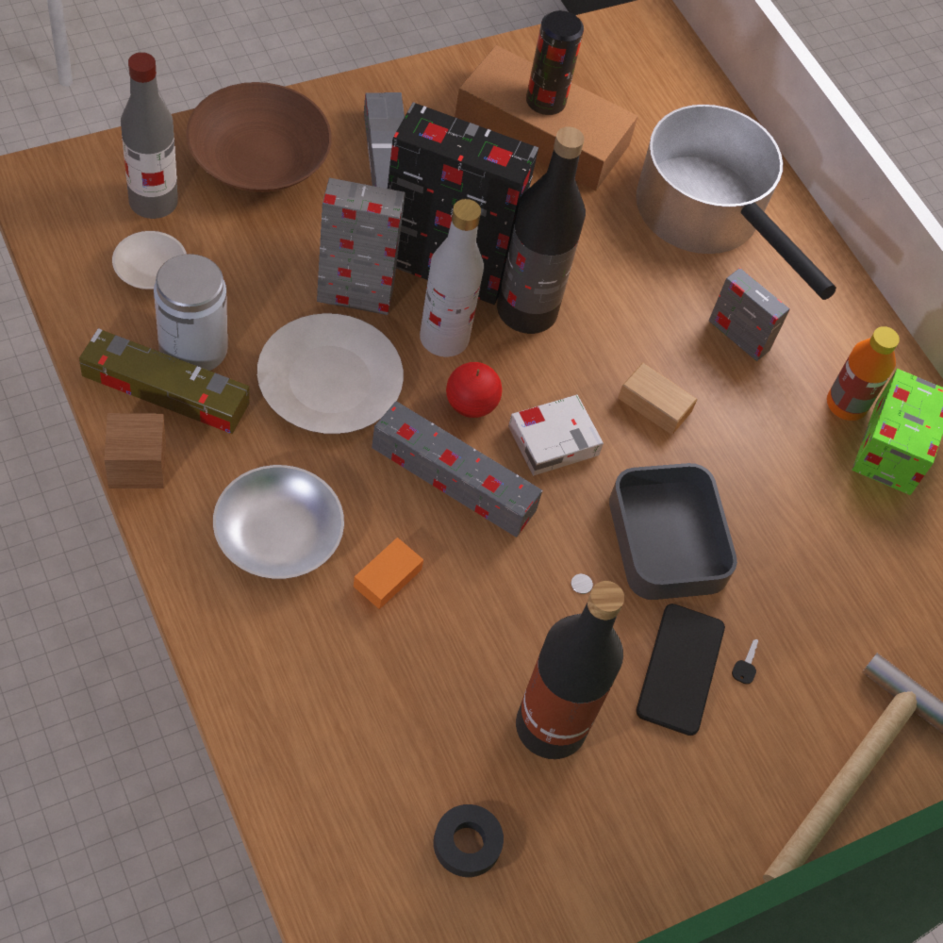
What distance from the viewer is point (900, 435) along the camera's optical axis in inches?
69.56

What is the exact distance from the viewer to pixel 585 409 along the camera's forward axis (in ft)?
5.865

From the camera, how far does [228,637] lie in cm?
161.6

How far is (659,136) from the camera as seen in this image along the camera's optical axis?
1.977 m

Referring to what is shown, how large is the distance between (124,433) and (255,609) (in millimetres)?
239

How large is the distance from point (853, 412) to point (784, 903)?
740 mm

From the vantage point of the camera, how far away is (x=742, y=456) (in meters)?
1.814

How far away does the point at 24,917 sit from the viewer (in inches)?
92.07

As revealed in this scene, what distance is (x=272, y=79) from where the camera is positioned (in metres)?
3.298

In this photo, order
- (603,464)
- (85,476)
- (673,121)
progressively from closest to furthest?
(603,464), (673,121), (85,476)

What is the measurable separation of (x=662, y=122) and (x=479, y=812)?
91.9 cm

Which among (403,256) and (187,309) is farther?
(403,256)

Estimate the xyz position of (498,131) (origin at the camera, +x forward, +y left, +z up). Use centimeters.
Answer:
(201.4, -3.5, 44.5)

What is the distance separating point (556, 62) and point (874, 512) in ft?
2.203

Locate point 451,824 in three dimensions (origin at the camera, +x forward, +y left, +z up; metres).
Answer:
(1.521, 0.020, -0.349)

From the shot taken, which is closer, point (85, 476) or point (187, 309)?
point (187, 309)

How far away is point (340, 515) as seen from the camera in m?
1.675

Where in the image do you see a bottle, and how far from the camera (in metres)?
[544, 241], 1.724 metres

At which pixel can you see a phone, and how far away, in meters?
(681, 670), 1.651 meters
